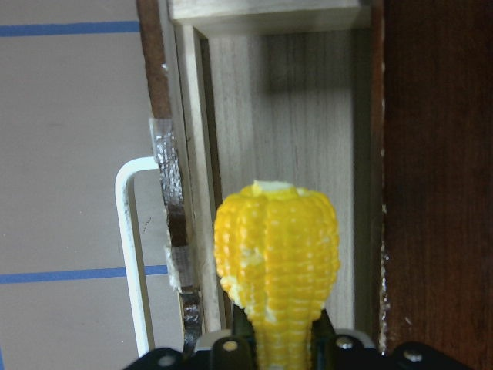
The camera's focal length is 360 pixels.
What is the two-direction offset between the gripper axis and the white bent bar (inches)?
3.3 inches left / 2.1 inches up
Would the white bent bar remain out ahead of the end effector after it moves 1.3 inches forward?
Yes
